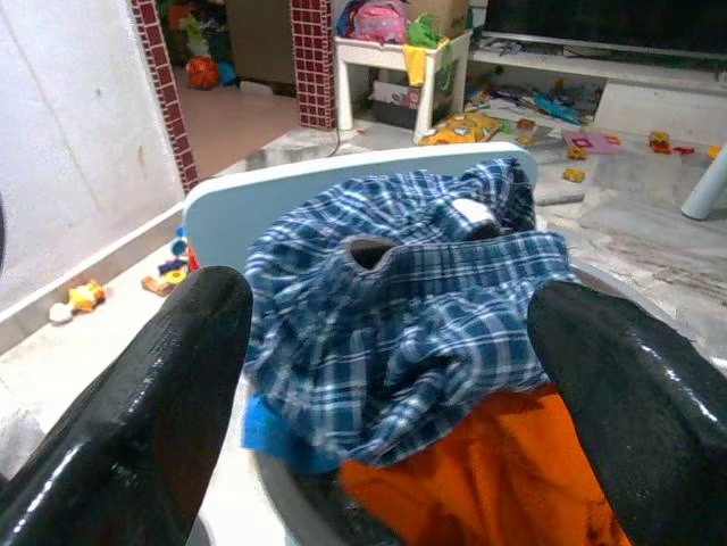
<question>quick q: the surface at (26, 178) under 550 mm from the cam?
Options: No | Yes</question>
<answer>No</answer>
<question>How far are the surface at (595, 245) and the surface at (26, 178) from each other?
Options: 1520 mm | 4350 mm | 2571 mm</question>
<answer>1520 mm</answer>
<question>What depth does the camera see the surface at (397, 257) at?
Options: 1628 mm | 440 mm | 846 mm | 229 mm</question>
<answer>229 mm</answer>
<question>Quick one: depth of the surface at (165, 110)?
Options: 1235 mm | 1879 mm</question>
<answer>1235 mm</answer>
<question>Where along the depth axis is the surface at (244, 430), counting from the camera?
Options: 273 mm | 474 mm</question>
<answer>273 mm</answer>
<question>Camera-to-surface at (595, 245) range?
Options: 1015 mm | 1429 mm</question>
<answer>1429 mm</answer>
<question>Camera distance of the surface at (375, 327)?
Options: 224 mm | 148 mm</question>
<answer>224 mm</answer>
<question>What is the distance between the camera and the surface at (441, 276)?
Options: 538 mm | 787 mm | 251 mm | 368 mm</question>
<answer>251 mm</answer>
